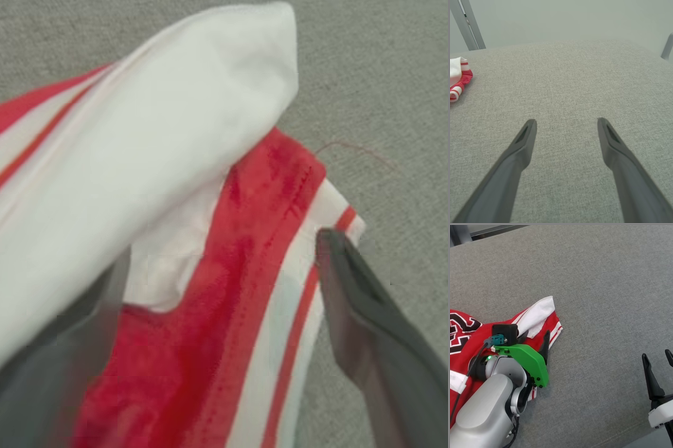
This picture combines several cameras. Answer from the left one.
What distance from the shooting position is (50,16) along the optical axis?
0.148 metres

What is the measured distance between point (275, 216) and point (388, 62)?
4.98 inches

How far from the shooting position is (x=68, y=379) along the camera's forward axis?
0.072m

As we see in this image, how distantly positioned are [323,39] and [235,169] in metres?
0.101

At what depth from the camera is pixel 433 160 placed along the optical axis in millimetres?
194

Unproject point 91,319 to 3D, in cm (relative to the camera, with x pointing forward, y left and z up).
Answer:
(8.0, 2.3, -1.7)

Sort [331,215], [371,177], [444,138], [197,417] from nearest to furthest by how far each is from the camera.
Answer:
[197,417], [331,215], [371,177], [444,138]

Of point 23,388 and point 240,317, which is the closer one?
point 23,388

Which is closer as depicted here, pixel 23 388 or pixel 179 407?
pixel 23 388

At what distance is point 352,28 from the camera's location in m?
0.217

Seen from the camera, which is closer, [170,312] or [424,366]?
[424,366]

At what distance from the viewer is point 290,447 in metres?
0.115

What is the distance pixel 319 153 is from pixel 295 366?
0.257ft

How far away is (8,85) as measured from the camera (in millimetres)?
129

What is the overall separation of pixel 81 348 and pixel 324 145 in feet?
0.402

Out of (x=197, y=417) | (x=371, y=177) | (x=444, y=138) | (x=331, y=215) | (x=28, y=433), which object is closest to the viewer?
(x=28, y=433)

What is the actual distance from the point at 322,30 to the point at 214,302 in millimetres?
147

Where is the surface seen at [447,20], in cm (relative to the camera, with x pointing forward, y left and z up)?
(26.4, -12.8, 11.7)

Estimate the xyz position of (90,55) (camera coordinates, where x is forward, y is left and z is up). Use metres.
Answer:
(0.147, 0.043, 0.054)

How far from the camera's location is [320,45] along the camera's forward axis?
20.0cm

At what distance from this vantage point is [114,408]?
0.103 metres

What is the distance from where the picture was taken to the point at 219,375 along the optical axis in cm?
11.1
